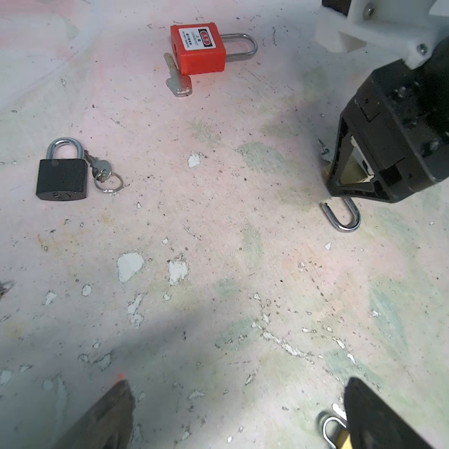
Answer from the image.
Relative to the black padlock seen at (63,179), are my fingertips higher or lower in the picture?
lower
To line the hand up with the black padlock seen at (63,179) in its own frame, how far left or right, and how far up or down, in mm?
127 millimeters to the left, 45 millimeters up
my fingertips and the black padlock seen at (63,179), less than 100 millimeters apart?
nope
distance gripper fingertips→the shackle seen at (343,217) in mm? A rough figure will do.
183 millimeters
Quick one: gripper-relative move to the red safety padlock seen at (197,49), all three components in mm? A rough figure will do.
33 millimeters to the left, 136 millimeters up, 230 millimeters forward
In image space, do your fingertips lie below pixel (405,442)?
nope
